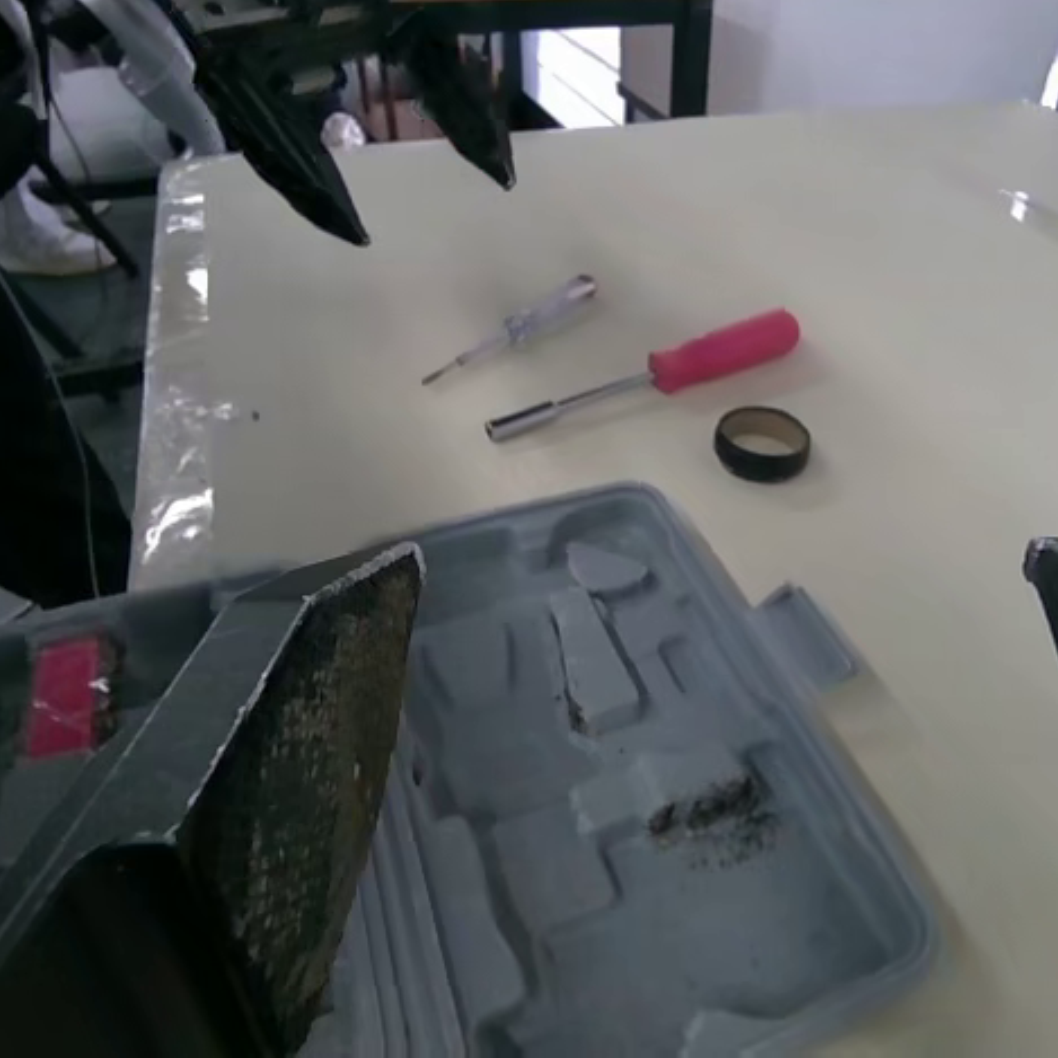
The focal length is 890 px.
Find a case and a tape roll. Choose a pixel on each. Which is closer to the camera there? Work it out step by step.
Case: at (596, 810), depth: about 24.3 cm
Tape roll: at (763, 443), depth: about 39.6 cm
Compare the depths: 24.3 < 39.6
Answer: case
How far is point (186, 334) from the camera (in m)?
0.462
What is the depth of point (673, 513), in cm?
33.1
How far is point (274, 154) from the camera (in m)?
0.312
